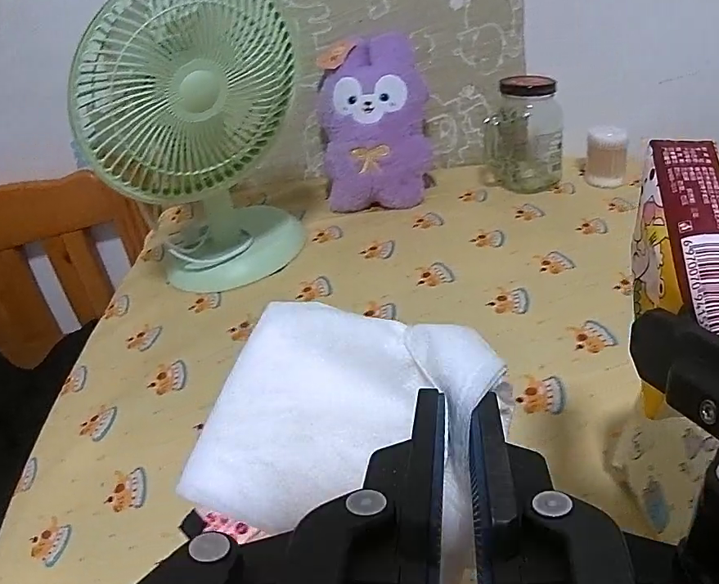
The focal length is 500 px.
Compute the depth of the surface at 599,369 in camera coordinates. In centimeters, please.
Approximately 33.5 cm.
What depth does the camera see the surface at 438,379 at? In centimeters, please.
12.6 cm or so.
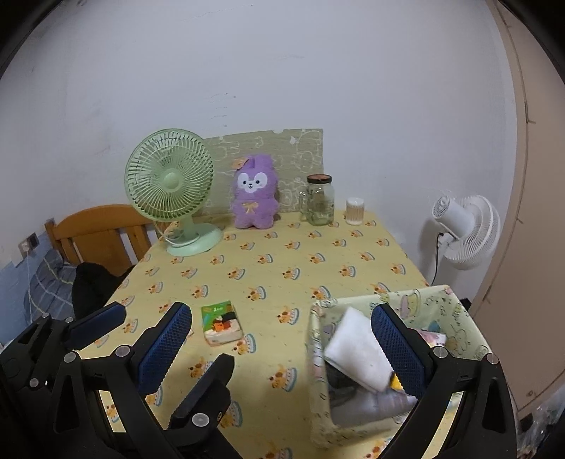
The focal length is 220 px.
Compute the depth of the surface at 286,163 in camera coordinates. In centimeters, please.
Approximately 66.0 cm.
What depth does the camera see the surface at 203,112 at? In centimeters, please.
56.7 cm or so.
